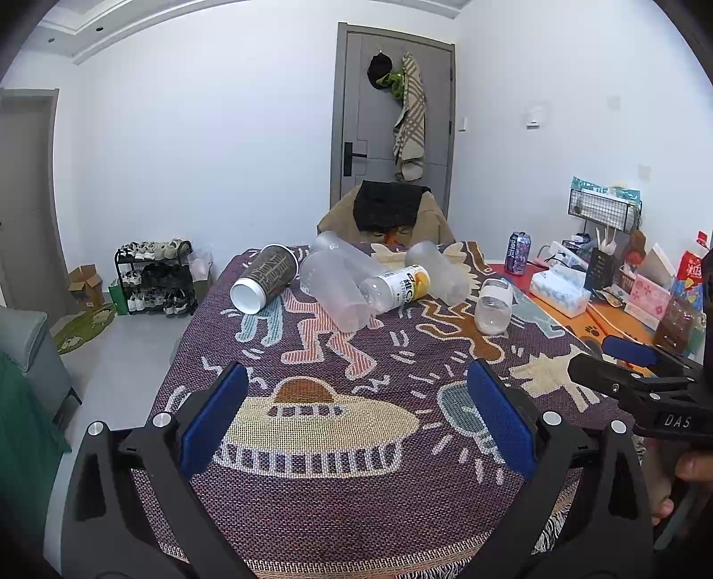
> What depth does the camera see the brown paper cup near [265, 279] at? Round it. Use a full sentence.
The distance from the camera to the brown paper cup near [265, 279] comes out to 44 cm.
> Guess how far the dark jacket near [387, 211] is from the lens. Round it. Use a full sentence.
The dark jacket near [387, 211] is at a depth of 114 cm.
> At what distance from the camera does the yellow-labelled bottle near [398, 285] appear? Round it. Use a full sentence.
From the viewpoint of this photo, the yellow-labelled bottle near [398, 285] is 45 cm away.
> Kindly provide the distance between the dark jacket near [387, 211] and the shoe rack near [153, 279]. Round it. Use a full sentence.
Measured point to point, the dark jacket near [387, 211] and the shoe rack near [153, 279] are 167 cm apart.
> State how much farther from the camera the spot at [154, 312] is than the spot at [464, 324]. Round it. Use a full sentence.
Relative to the camera, the spot at [154, 312] is deeper than the spot at [464, 324] by 127 cm.
